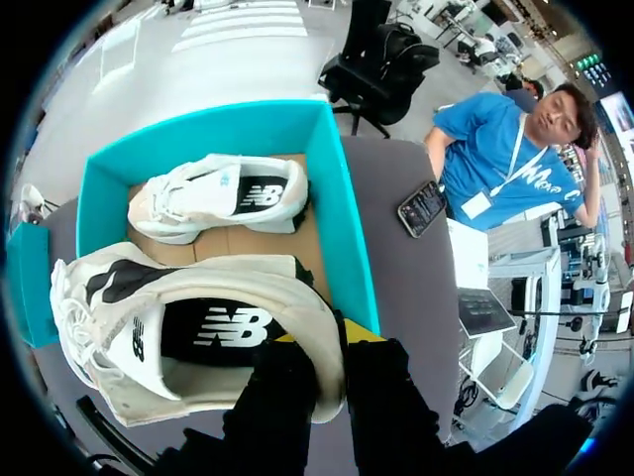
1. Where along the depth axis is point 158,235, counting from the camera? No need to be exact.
23 centimeters
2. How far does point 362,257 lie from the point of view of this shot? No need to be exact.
22 centimeters
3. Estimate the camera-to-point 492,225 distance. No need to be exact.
66 centimeters
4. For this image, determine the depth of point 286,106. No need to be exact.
21 centimeters
